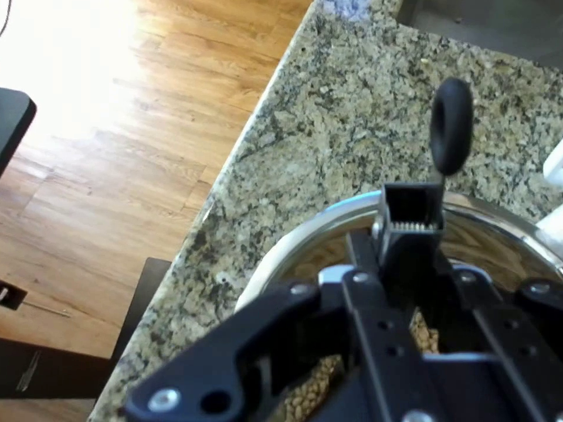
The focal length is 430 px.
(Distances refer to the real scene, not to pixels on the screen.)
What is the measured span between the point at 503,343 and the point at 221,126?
140.3 centimetres

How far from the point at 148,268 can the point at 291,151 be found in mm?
890

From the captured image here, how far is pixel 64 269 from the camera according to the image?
1.248 meters

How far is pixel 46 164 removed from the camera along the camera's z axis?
1.396 meters

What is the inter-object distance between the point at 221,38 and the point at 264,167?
1.360 m

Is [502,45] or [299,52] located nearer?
[299,52]

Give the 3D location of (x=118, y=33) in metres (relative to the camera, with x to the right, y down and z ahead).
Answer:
(-0.593, -0.650, 1.614)

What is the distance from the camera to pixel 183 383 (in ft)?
0.285

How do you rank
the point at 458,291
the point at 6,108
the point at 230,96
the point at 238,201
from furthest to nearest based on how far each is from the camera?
1. the point at 230,96
2. the point at 6,108
3. the point at 238,201
4. the point at 458,291

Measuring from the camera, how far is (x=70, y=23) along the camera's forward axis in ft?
5.390

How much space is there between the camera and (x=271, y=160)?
38.7 cm

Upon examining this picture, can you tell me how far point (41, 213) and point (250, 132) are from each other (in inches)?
45.24

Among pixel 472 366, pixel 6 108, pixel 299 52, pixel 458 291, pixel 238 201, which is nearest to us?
pixel 472 366

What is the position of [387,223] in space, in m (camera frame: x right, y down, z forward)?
(0.033, 0.004, 0.130)

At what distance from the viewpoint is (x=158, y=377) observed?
89mm

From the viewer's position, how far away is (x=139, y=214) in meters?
1.309

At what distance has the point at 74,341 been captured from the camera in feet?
3.818

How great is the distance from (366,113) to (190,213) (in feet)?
3.179

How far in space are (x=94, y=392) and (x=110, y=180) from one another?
682mm

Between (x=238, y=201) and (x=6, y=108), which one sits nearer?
(x=238, y=201)

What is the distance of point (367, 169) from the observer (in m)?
0.380

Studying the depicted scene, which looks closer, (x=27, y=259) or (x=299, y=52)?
(x=299, y=52)

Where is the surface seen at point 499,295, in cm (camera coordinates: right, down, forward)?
(6.1, 2.4, 11.6)
